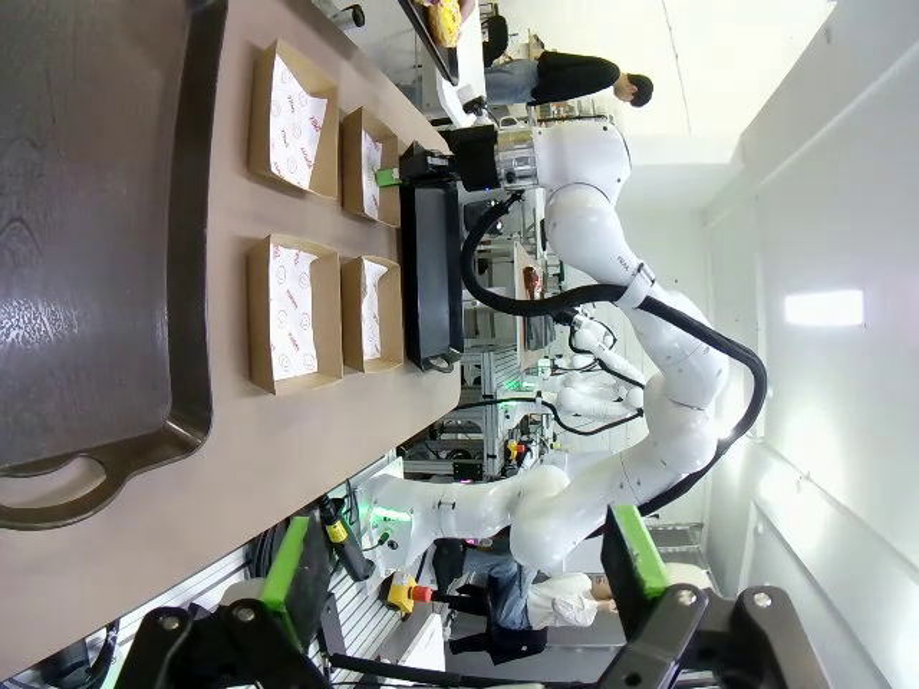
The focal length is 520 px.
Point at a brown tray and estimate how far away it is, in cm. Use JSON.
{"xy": [106, 82], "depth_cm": 26.1}
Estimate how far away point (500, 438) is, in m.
2.555
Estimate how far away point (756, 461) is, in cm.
361.9
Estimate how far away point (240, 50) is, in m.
0.404
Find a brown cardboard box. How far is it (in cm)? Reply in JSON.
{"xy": [318, 85], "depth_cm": 52.8}
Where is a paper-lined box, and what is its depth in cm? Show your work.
Position in the image: (295, 273)
Edge pixels: (292, 238), (297, 391)
Size in the image = √((297 − 292)² + (391 − 238)²) = 153 px
Physical size ≈ 15.6 cm
Distance = focal length × physical size / size in the image = 520 × 15.6 / 153 = 53.0 cm
